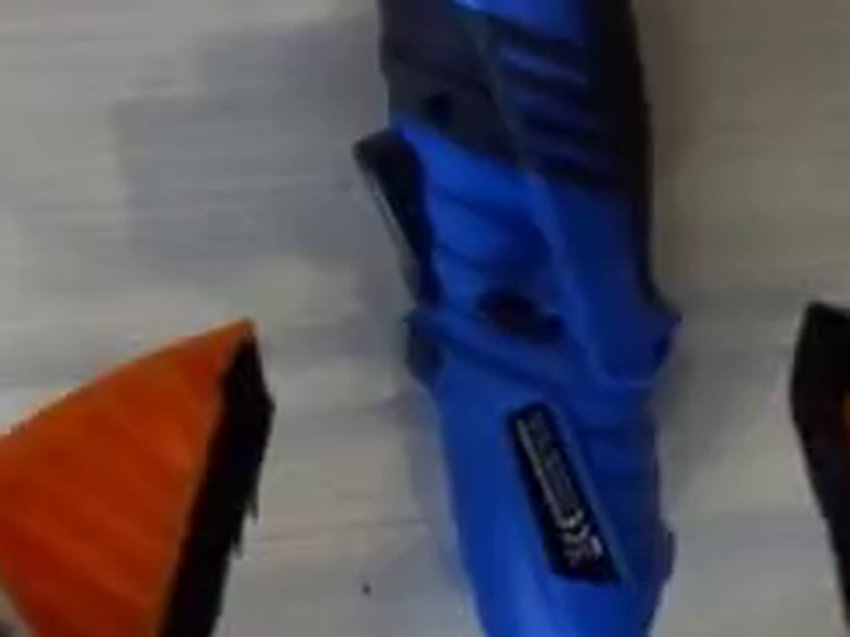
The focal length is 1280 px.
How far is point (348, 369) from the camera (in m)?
0.289
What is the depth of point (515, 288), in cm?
24.3
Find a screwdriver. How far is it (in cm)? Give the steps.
Location: (515, 246)
Opposite edges: (406, 283), (649, 250)
Size in pixels = √((649 - 406)² + (283 - 250)²) = 245 px
Physical size ≈ 4.8 cm
Distance = focal length × physical size / size in pixels = 1280 × 4.8 / 245 = 25.1 cm
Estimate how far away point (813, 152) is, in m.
0.284
